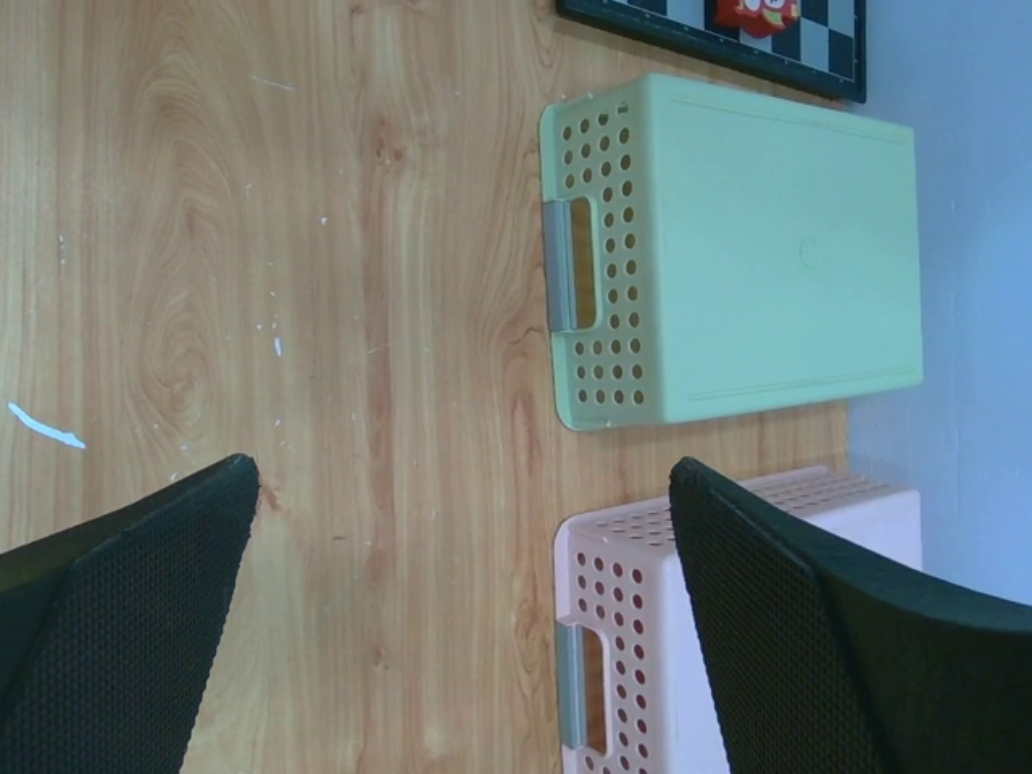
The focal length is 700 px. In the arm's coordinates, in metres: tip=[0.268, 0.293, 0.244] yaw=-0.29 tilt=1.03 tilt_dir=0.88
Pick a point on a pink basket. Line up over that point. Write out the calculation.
Pink basket: at (639, 721)
Where the gripper would land: (227, 438)
Offset right in the picture ~ 0.217 m
Offset up in the picture ~ -0.166 m
Picture right, in the arm's axes = (cos(yaw), sin(yaw)) = (cos(-0.29), sin(-0.29)) = (0.958, -0.286)
Picture up, in the arm's axes = (-sin(yaw), cos(yaw)) = (0.286, 0.958)
Move = offset right * picture right + offset up * picture up = 0.217 * (0.958, -0.286) + (-0.166) * (0.286, 0.958) = (0.160, -0.221) m
Target = tip + move = (0.268, 0.293) + (0.160, -0.221) = (0.428, 0.072) m
Length of the move = sqrt(0.160**2 + (-0.221)**2) = 0.273 m
Lined up already (within 0.02 m)? 0.273 >= 0.02, so no
